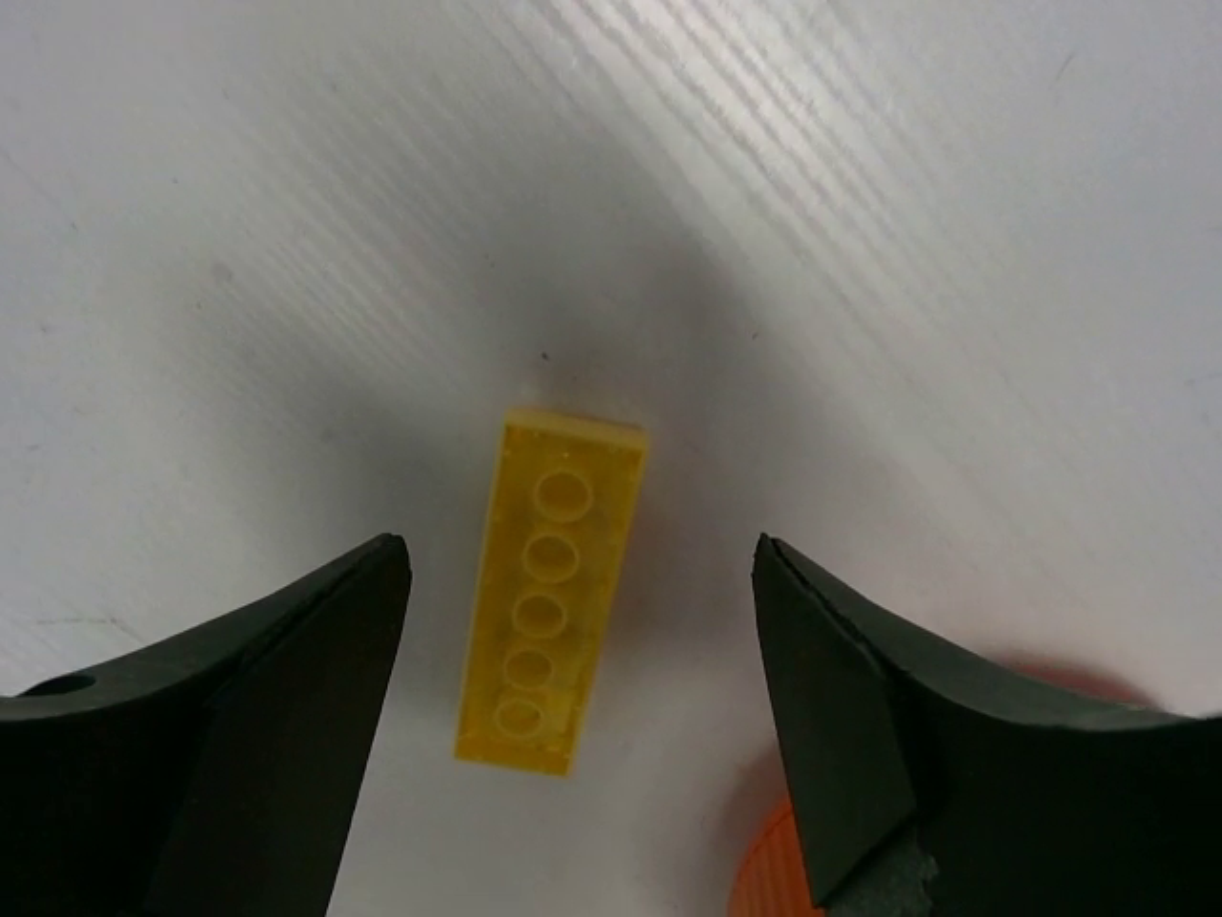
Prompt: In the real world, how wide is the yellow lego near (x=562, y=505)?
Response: The true width of the yellow lego near (x=562, y=505) is 31 millimetres.

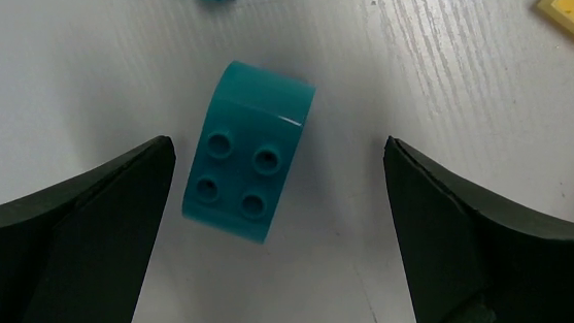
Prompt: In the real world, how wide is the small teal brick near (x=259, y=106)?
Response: The true width of the small teal brick near (x=259, y=106) is 31 millimetres.

